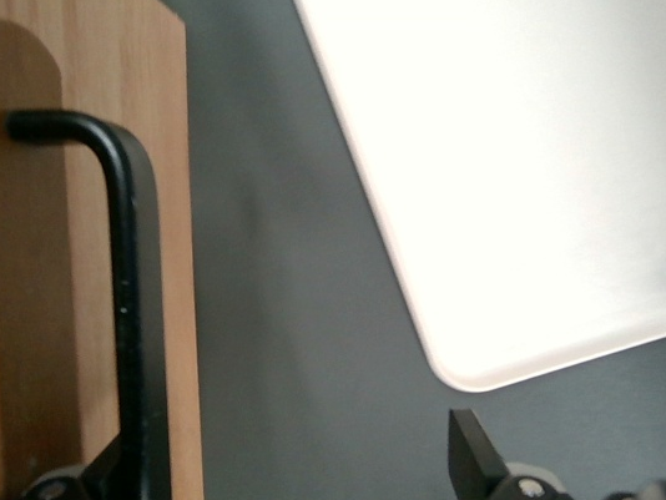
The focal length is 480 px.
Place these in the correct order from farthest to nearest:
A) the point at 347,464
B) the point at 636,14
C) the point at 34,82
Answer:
the point at 347,464
the point at 636,14
the point at 34,82

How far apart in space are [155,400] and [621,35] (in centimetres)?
38.4

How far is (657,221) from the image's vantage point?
1.141 feet

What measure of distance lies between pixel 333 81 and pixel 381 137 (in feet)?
0.19

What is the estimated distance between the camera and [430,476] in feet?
1.29

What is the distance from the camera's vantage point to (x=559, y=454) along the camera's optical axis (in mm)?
375

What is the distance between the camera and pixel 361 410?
0.40m

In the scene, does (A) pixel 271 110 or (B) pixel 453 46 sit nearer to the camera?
(B) pixel 453 46

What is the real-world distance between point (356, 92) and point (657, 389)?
0.32 m

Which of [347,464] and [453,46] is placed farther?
[347,464]

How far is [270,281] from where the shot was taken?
0.40 metres

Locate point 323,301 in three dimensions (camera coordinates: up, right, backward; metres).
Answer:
(-0.042, -0.008, -0.393)

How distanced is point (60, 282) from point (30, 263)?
0.047 feet

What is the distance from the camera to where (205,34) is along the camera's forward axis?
0.39 m

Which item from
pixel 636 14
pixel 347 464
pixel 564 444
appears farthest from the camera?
pixel 347 464

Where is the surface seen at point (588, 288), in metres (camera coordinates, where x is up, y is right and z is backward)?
(-0.029, 0.192, -0.359)

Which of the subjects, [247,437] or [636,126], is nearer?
[636,126]

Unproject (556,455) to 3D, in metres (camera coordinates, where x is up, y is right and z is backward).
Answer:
(-0.162, 0.176, -0.375)

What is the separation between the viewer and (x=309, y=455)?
1.339 feet

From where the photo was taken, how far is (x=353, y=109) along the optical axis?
14.66 inches

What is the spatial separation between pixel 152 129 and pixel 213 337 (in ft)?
0.79

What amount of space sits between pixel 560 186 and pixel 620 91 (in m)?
0.08

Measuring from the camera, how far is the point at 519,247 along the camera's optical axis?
364 mm
